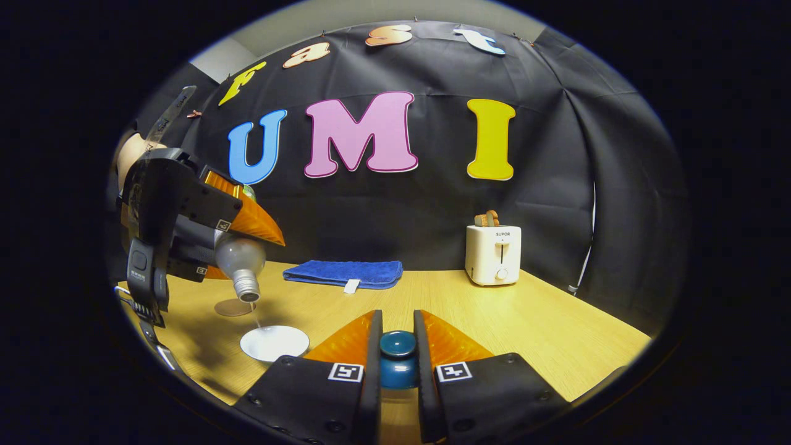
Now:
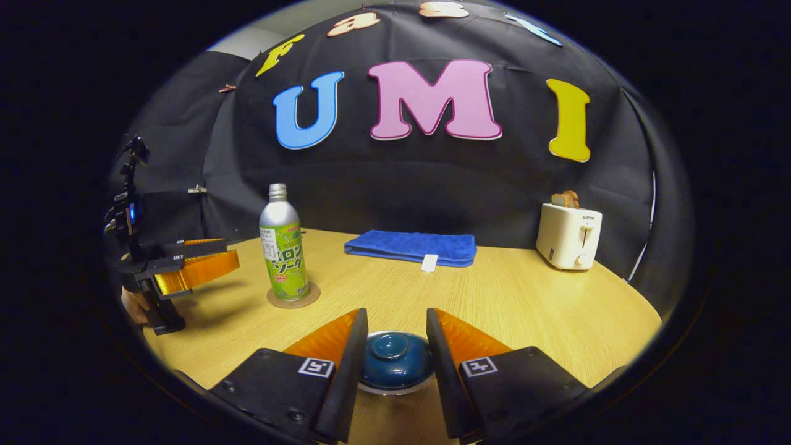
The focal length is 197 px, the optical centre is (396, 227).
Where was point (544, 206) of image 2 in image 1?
[467, 228]
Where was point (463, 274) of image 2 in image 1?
[380, 295]
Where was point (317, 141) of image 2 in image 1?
[261, 179]
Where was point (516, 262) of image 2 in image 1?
[439, 282]
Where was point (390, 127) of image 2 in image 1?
[320, 165]
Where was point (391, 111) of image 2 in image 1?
[321, 150]
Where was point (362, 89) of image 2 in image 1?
[300, 127]
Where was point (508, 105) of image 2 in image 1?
[427, 134]
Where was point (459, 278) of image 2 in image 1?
[375, 299]
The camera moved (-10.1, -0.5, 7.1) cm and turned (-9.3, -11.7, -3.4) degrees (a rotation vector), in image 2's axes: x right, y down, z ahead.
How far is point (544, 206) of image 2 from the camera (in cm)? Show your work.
In image 1: (467, 228)
Lens distortion: too large to triangulate
Estimated depth ≈ 49.9 cm
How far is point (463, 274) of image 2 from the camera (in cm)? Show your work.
In image 1: (380, 295)
Lens distortion: too large to triangulate
Estimated depth ≈ 42.0 cm
